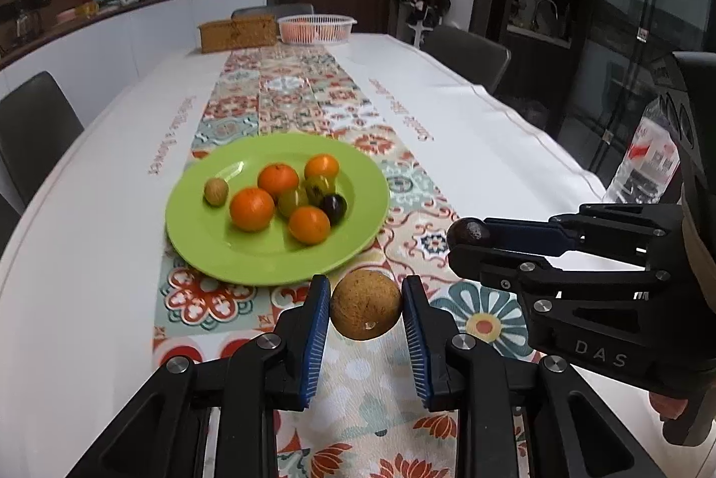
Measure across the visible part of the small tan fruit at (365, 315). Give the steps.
True size ≈ 2.7 cm
Edge pixels: (365, 270), (365, 340)
Size in the image = 340 − 270 = 70 px
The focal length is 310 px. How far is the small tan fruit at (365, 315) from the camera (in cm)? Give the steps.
Distance = focal length × true size / size in the image = 310 × 2.7 / 70 = 12.0 cm
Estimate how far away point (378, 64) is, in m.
0.730
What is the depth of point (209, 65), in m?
0.707
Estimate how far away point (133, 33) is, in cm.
126.5
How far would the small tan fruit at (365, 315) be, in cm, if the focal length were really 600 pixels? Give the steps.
Distance = focal length × true size / size in the image = 600 × 2.7 / 70 = 23.1 cm
